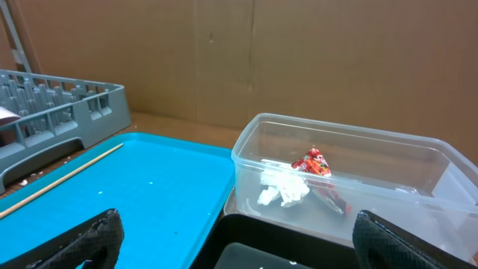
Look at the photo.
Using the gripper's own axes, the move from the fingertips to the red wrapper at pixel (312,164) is 12.9 centimeters right, 15.3 centimeters down and 28.9 centimeters forward.
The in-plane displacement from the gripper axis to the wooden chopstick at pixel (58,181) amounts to 29.9 centimeters left and 16.8 centimeters down.
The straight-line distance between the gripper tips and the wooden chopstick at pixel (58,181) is 42.8 centimeters.
